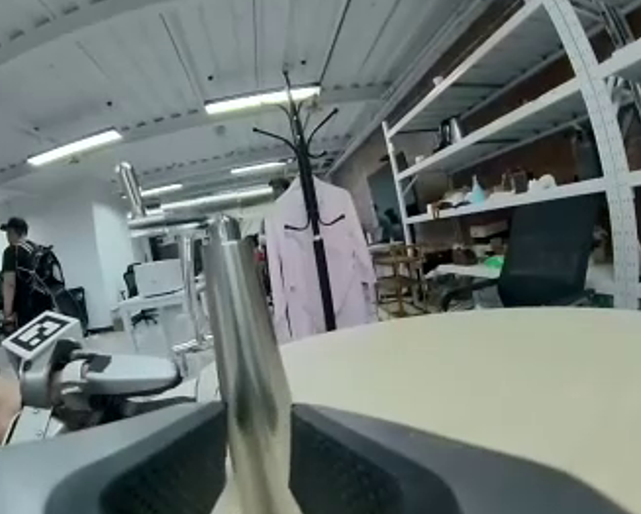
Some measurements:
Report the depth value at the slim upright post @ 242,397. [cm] Roughly 9.7 cm
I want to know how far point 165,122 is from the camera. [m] Roughly 3.137 m
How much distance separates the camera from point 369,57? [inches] Roughly 117.4 in
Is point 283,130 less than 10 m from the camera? Yes
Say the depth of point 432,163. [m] Roughly 2.202 m
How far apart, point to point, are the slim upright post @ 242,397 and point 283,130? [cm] Roughly 453.7 cm
